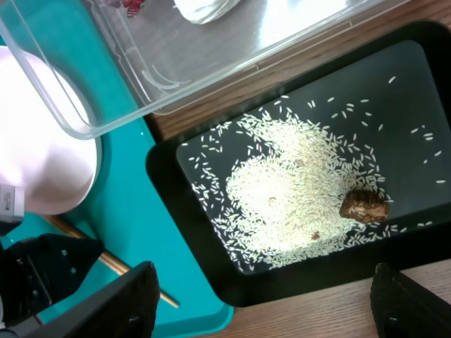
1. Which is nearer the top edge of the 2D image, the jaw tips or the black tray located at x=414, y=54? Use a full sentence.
The black tray located at x=414, y=54 is nearer the top of the 2D image than the jaw tips.
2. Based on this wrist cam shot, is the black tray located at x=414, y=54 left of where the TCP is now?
No
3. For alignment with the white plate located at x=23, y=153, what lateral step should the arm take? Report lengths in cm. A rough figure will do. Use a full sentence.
Seen from the wrist camera, the white plate located at x=23, y=153 is offset from the fingertips by 29 cm to the left.
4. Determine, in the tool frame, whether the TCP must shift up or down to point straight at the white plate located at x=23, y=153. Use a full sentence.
In the end effector's frame, pointing straight at the white plate located at x=23, y=153 requires the gripper to move down.
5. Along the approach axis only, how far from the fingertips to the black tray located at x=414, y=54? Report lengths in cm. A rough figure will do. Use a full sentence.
Depth-wise, along the approach, the black tray located at x=414, y=54 lies in front of the fingers by 19 cm.
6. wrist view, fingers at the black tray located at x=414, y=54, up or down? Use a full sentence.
For pointing at the black tray located at x=414, y=54, the required shift in the wrist image is up.
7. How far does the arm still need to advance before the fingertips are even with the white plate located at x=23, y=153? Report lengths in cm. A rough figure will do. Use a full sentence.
The white plate located at x=23, y=153 lies ahead of the gripper tips, along the gripper axis, by 26 cm.
